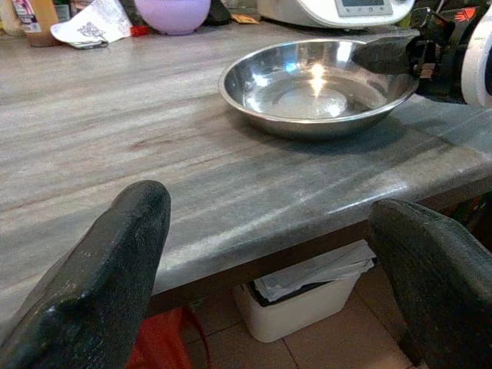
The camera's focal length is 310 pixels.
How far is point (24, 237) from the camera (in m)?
0.154
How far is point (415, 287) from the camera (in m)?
0.074
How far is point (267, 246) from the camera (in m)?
0.164
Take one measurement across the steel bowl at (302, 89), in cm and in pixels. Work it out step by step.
Real size ~ 14.2 cm
Edges: (220, 89), (415, 89)
Apparent size = 415 - 220 = 195 px
